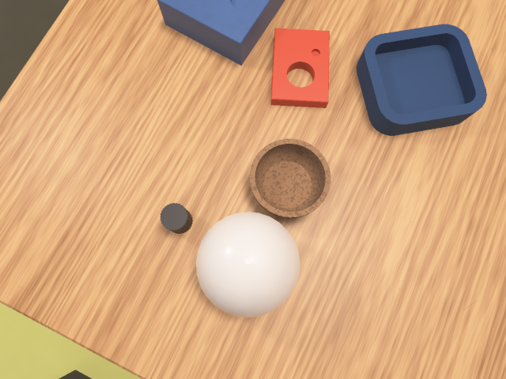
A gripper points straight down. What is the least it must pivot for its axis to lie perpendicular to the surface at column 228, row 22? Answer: 0 deg.
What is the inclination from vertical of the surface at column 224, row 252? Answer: 66 deg.
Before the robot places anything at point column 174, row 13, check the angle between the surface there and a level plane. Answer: 89 deg.
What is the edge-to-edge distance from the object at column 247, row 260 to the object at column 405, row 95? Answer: 11 cm.
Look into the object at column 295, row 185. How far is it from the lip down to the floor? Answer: 2 cm.
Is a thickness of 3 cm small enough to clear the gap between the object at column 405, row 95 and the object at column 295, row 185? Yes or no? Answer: Yes.
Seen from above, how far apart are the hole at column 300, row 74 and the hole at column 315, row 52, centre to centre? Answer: 2 cm.
